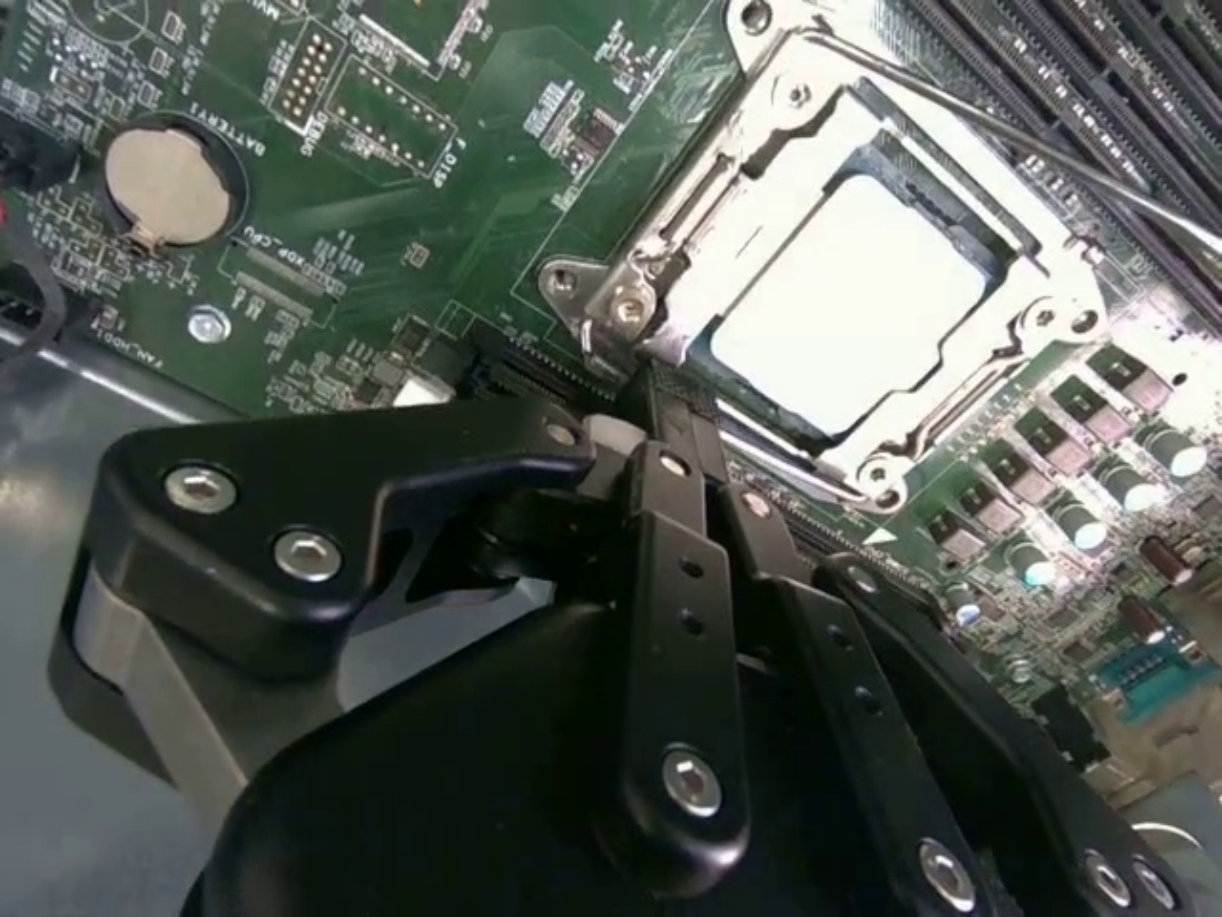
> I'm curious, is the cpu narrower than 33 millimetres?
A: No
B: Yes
A: No
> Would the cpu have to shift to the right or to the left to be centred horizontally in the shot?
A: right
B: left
B: left
